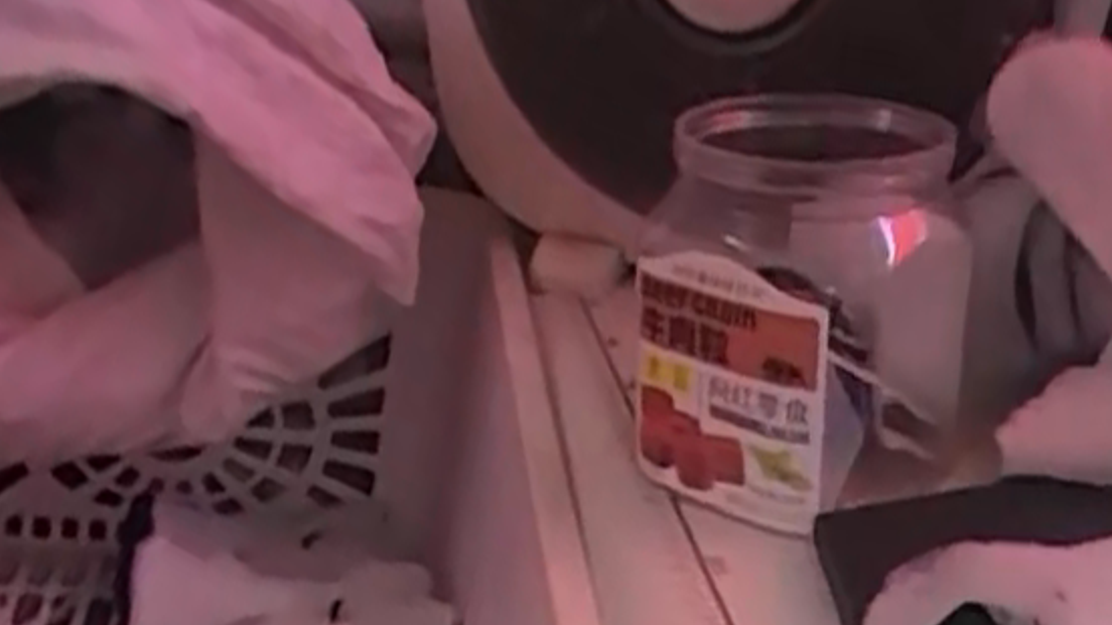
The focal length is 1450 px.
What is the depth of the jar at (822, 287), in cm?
51.4
